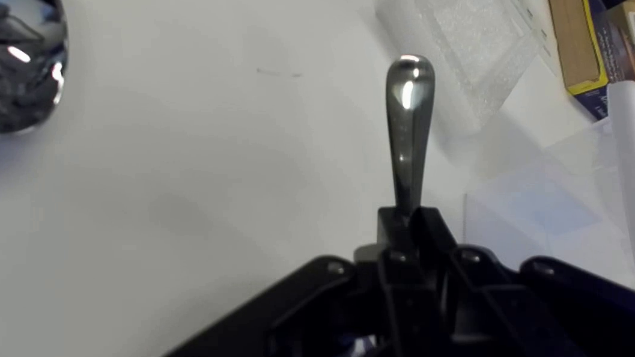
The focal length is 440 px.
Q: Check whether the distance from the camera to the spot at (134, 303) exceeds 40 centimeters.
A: no
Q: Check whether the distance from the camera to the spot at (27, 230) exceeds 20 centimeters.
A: no
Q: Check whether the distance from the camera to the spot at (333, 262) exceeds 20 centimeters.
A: no
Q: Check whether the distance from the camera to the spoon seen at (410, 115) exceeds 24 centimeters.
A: no
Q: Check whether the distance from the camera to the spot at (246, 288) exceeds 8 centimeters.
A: yes
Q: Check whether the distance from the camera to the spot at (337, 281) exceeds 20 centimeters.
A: no
